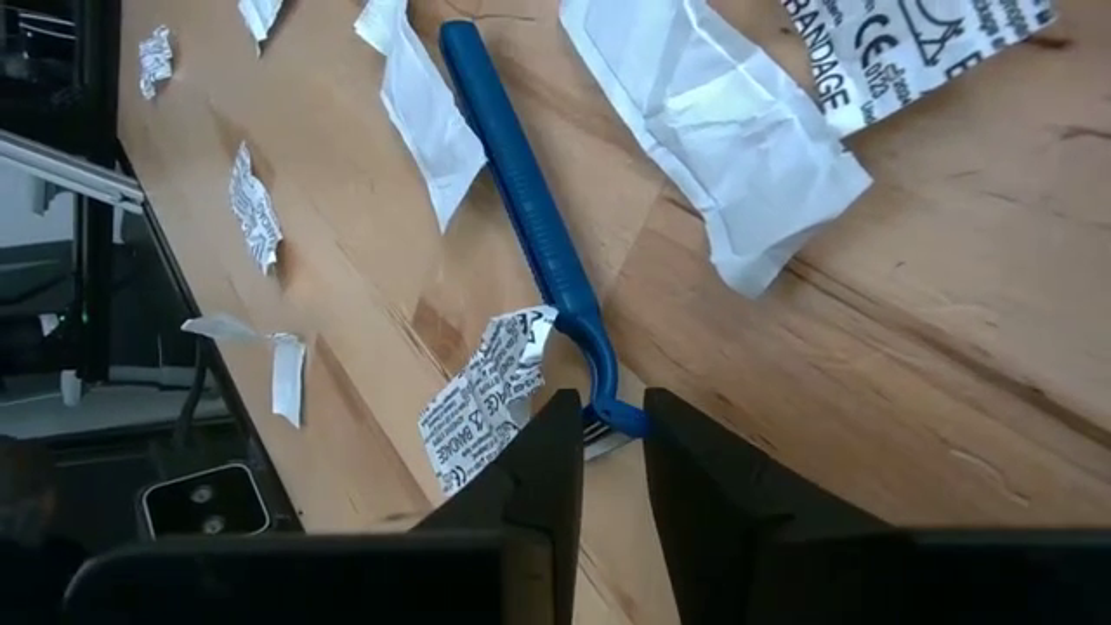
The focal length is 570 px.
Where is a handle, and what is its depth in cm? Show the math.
Location: (565, 287)
Edges: (519, 239), (563, 221)
Size in the image = √((563 − 519)² + (239 − 221)²) = 48 px
Physical size ≈ 1.1 cm
Distance from the camera = focal length × physical size ÷ size in the image = 570 × 1.1 ÷ 48 = 13.1 cm
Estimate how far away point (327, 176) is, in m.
0.219
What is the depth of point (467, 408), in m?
0.155
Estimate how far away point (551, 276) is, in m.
0.126
